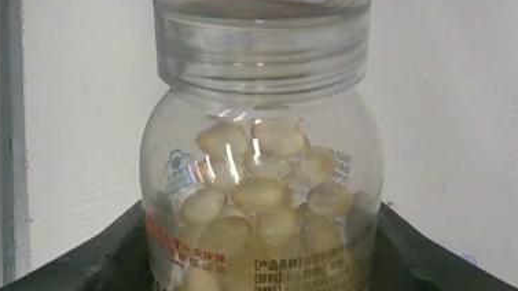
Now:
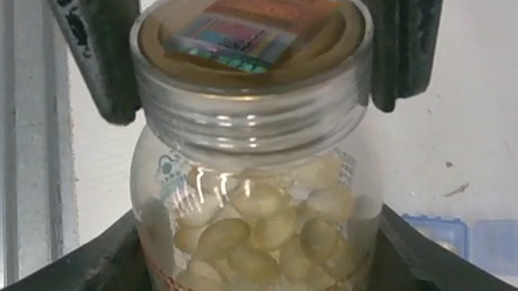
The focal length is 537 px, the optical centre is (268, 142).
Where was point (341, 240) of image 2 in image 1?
moved
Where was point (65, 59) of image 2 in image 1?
[22, 101]
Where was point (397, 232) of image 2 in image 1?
on the gripper
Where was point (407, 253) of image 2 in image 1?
on the gripper
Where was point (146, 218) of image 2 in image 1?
on the gripper
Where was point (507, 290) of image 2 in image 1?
on the gripper
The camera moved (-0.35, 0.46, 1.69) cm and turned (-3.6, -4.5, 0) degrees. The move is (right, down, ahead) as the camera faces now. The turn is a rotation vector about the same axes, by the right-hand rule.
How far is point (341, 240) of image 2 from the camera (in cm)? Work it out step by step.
In image 1: it moved, so can't triangulate
Depth by eye ~ 10.2 cm
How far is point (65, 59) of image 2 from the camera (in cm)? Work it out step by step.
In image 1: (22, 101)
Lens distortion: small
Without the rotation = (22, 101) rotated by (3.6, 4.5, 0) degrees = (70, 69)
Shift in y = 69 - 59 = 10 px
Pixels from centre = 69 - 142 = -73 px
Depth = (focal length * move down - pixels from centre * move ahead) / shift = (537 * 0.46 - (-73) * 1.69) / 10 = (247.02 - (-123.37)) / 10 = 370.39 / 10 = 37.0 cm
